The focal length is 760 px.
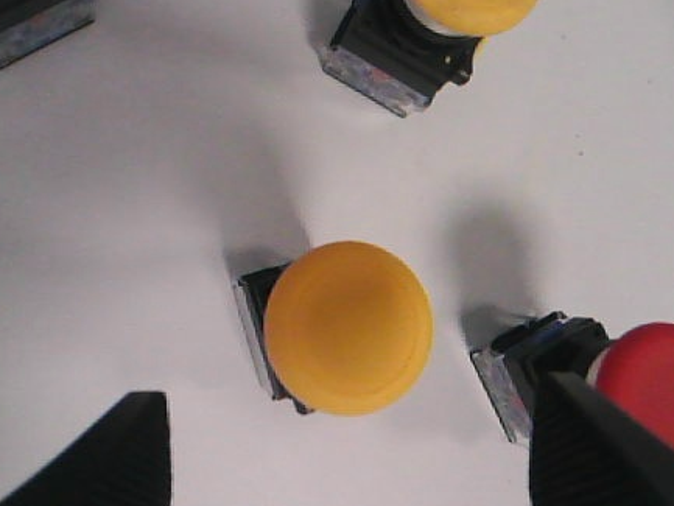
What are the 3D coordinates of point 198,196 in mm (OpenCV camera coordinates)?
(-45, -18, 249)

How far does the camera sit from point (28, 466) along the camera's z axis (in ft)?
0.767

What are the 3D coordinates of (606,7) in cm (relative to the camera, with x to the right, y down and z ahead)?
(10.4, -9.5, 29.1)

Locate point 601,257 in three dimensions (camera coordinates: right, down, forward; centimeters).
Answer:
(9.9, 0.2, 28.1)

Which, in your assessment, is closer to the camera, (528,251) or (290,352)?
(290,352)

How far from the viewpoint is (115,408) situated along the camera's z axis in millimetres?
107

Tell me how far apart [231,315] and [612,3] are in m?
0.188

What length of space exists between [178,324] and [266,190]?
5.2 cm

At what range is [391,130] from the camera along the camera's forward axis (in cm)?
26.6

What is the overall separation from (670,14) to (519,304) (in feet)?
0.440

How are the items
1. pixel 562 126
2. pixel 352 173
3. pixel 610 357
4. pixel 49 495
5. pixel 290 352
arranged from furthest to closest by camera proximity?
pixel 562 126 → pixel 352 173 → pixel 610 357 → pixel 290 352 → pixel 49 495

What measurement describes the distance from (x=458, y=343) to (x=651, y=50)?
141 millimetres

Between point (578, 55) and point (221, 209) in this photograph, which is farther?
point (578, 55)

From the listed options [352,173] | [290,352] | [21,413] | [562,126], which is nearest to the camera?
[290,352]

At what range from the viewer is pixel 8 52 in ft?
0.748

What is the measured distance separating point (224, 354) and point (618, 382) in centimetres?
12.0

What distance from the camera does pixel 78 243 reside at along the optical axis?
24.0 centimetres

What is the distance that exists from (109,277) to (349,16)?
10.8 cm

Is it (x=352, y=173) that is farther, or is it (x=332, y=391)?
(x=352, y=173)

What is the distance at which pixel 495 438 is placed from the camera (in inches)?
10.46

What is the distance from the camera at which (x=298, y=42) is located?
0.260 metres

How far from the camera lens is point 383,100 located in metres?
0.255

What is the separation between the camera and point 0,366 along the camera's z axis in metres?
0.233
